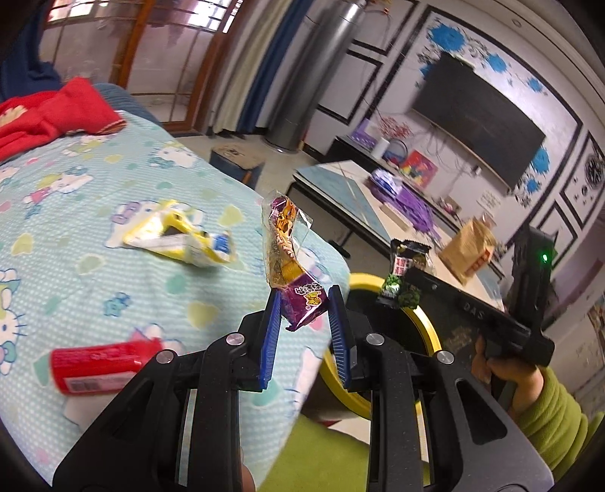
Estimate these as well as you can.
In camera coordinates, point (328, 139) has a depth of 2.4 meters.
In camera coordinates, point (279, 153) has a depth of 2.2 meters.
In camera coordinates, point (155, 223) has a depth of 0.2 meters.
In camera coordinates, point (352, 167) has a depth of 1.3 meters.
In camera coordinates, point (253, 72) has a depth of 1.5 meters.
